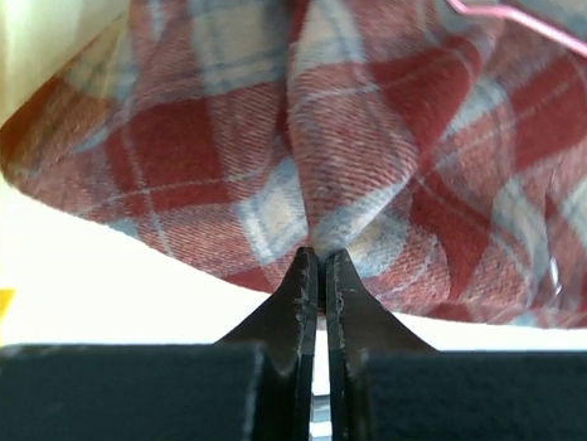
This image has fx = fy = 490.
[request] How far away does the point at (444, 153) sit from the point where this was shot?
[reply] 23.4cm
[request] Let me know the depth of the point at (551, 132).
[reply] 25.1cm
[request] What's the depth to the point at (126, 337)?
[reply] 25.1cm
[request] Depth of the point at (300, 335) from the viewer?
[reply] 8.4cm
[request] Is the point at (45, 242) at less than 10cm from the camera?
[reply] no
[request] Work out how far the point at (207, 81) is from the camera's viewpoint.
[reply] 19.3cm
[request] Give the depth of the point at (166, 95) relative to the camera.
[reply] 19.3cm
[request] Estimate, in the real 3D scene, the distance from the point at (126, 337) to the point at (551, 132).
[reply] 24.5cm
